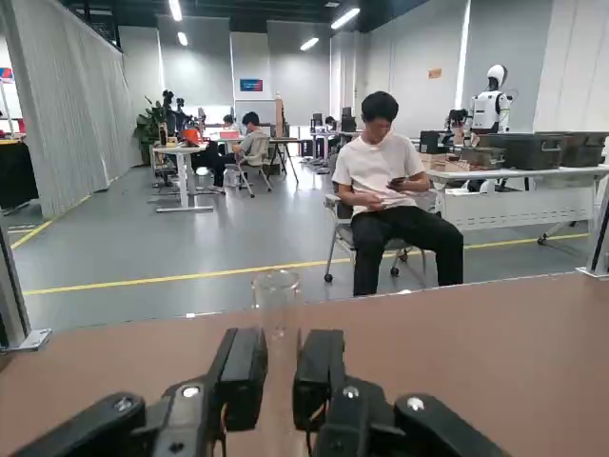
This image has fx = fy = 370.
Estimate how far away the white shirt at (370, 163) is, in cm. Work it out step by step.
Actual size: about 39.5 cm
Edges: (340, 152), (409, 177)
Apparent size = sqrt((409 - 340)^2 + (177 - 152)^2) = 73 px
Distance from the camera = focal length * actual size / apparent size = 370 * 39.5 / 73 = 200.2 cm
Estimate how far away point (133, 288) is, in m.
2.507
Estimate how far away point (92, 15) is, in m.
5.814
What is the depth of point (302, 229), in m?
3.724
